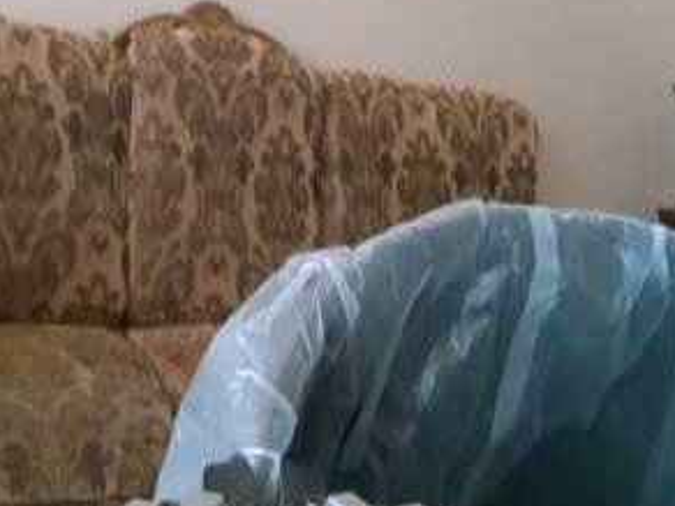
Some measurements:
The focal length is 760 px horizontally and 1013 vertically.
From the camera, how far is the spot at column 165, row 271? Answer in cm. ~174.1 cm
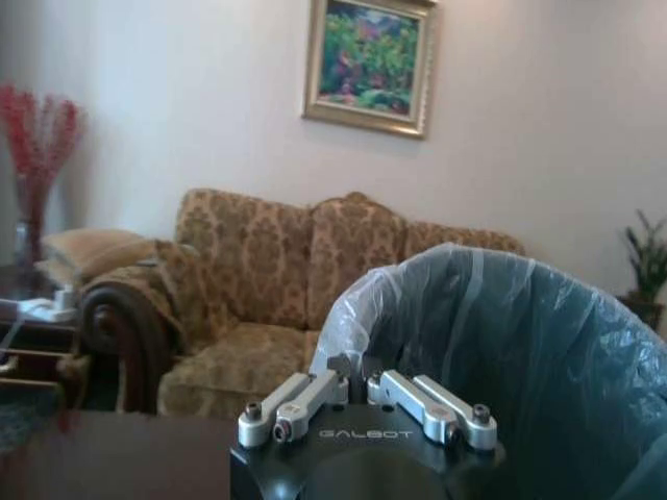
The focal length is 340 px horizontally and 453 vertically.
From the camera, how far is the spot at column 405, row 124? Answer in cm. ~217.9 cm
